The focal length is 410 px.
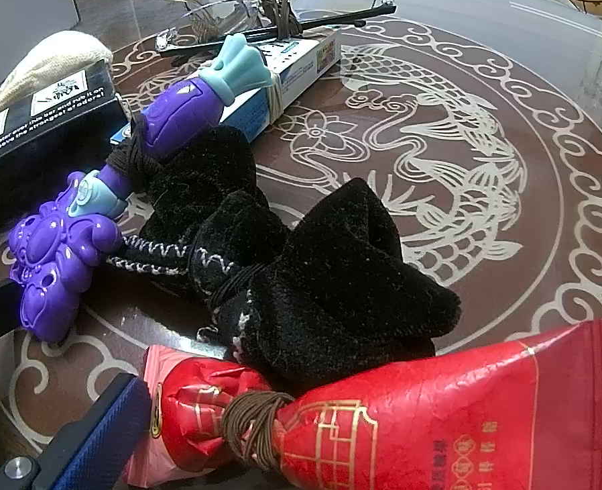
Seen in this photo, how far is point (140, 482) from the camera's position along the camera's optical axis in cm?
9.3

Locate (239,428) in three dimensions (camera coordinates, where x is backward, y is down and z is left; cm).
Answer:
(-8.6, 4.1, 1.4)

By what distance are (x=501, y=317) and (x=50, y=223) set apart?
156 millimetres

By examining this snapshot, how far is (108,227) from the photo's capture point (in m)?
0.124

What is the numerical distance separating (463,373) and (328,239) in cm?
4.6

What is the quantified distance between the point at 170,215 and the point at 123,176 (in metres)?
0.025

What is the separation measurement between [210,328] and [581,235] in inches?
5.91

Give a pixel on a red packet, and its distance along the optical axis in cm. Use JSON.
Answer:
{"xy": [416, 435], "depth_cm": 6.1}

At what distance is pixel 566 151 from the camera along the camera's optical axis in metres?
0.177

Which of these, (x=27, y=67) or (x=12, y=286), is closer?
(x=12, y=286)

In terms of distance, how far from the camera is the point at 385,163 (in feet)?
0.563

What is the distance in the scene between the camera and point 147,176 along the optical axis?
5.18 inches

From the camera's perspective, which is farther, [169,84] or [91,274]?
[169,84]

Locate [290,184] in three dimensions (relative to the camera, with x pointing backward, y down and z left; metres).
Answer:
(-0.165, -0.024, 0.004)

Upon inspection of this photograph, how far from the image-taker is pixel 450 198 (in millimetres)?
158

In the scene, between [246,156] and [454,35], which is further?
[454,35]

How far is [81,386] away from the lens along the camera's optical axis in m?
0.115

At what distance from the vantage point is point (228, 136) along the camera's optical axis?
5.17 inches
